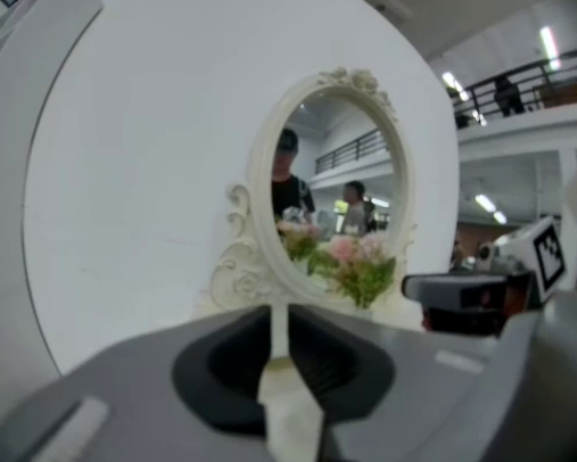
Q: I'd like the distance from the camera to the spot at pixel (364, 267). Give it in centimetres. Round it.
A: 26 centimetres or so.
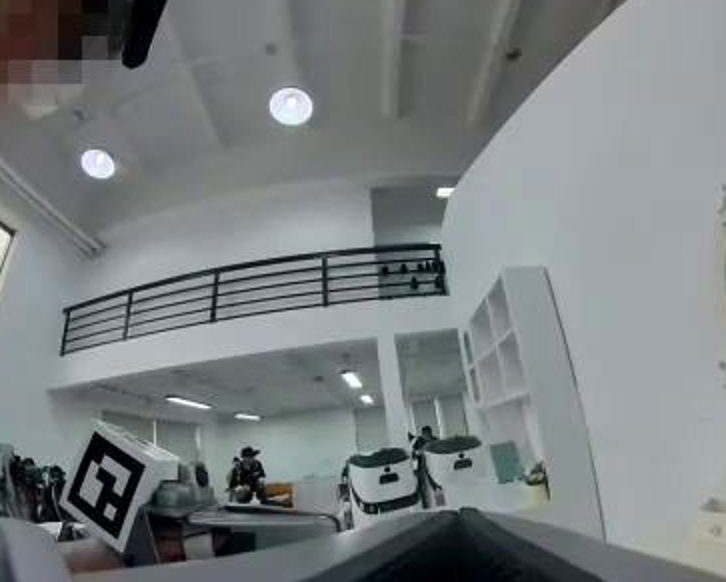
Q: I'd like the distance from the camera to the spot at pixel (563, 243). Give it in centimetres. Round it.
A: 121 centimetres or so.
